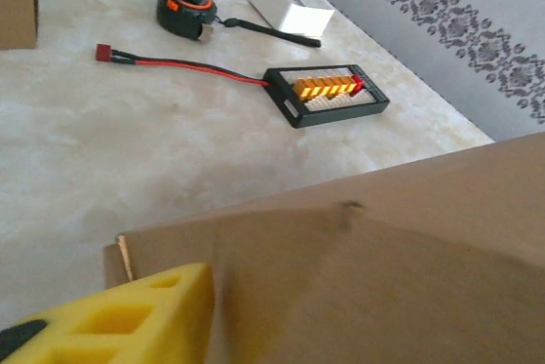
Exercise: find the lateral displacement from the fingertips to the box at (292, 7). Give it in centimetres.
1.3 cm to the left
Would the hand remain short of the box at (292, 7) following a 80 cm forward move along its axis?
No
